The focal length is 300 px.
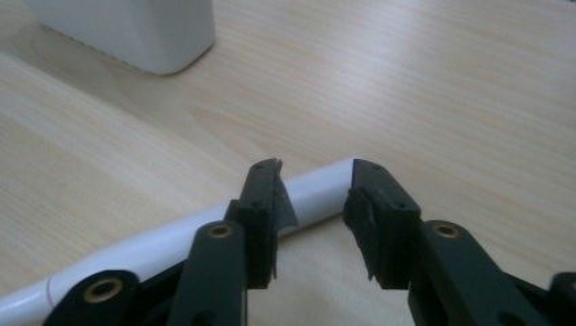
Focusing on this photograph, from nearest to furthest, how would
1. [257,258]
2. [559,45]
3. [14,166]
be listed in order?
[257,258] → [14,166] → [559,45]

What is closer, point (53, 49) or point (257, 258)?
point (257, 258)

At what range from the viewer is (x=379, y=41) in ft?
0.84

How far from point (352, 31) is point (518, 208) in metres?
0.18

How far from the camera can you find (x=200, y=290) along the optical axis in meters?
0.05

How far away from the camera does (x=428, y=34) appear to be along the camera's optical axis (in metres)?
0.27

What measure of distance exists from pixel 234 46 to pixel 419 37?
0.540 ft

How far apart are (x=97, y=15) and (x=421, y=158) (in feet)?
0.73

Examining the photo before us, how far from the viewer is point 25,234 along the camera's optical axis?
145 millimetres

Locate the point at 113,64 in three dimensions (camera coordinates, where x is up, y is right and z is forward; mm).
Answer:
(72, -128, 215)

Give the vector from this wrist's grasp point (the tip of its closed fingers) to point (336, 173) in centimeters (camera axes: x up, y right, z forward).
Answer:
(0.1, 1.6, 4.1)

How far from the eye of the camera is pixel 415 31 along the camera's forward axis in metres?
0.27

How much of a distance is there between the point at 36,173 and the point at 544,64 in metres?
0.39

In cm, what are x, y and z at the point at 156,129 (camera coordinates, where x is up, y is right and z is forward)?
(2.1, -8.3, 18.6)

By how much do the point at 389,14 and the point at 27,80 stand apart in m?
0.30

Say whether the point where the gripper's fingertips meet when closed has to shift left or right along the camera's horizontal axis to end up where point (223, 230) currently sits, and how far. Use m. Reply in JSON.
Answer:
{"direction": "left", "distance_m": 0.024}

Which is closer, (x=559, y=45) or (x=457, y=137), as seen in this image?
(x=457, y=137)

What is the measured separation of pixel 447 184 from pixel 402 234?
0.420ft

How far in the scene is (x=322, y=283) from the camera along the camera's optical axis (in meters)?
0.14

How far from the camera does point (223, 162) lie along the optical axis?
6.95 inches

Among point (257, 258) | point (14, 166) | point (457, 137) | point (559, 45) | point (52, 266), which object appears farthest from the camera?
point (559, 45)

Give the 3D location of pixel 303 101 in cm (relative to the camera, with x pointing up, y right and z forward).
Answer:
(4.4, 1.1, 20.9)

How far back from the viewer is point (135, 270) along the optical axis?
122 millimetres

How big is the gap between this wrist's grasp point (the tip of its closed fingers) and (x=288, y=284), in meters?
0.06

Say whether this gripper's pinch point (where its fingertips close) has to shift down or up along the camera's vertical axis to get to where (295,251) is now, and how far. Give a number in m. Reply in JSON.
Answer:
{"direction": "down", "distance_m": 0.039}

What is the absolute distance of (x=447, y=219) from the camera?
167 millimetres

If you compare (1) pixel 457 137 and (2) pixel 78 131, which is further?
(1) pixel 457 137
